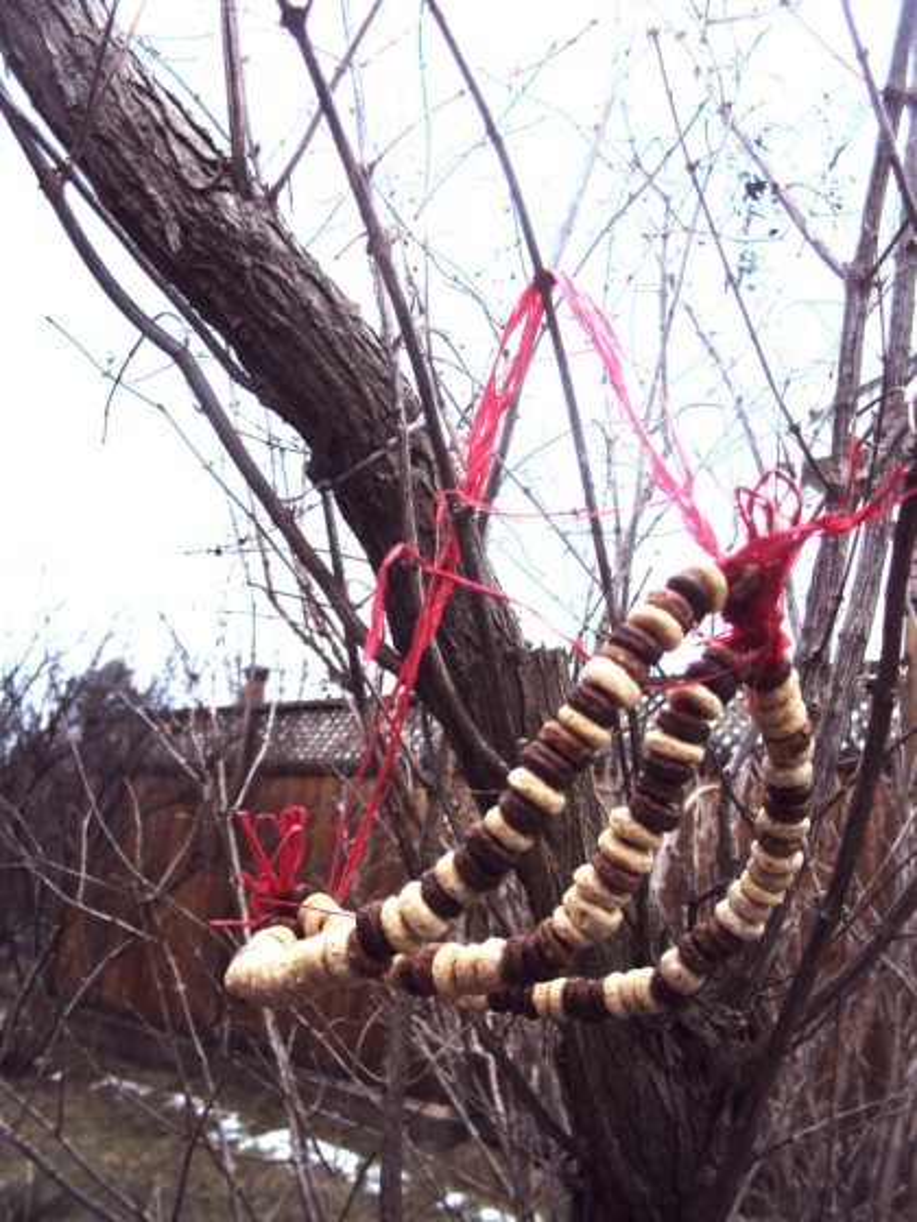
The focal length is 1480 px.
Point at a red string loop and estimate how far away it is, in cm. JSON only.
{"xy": [274, 865], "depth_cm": 44.8}
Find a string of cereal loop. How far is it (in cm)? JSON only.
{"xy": [597, 880], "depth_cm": 37.4}
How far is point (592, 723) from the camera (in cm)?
36.1
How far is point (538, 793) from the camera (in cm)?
36.2
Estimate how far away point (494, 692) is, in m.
0.523
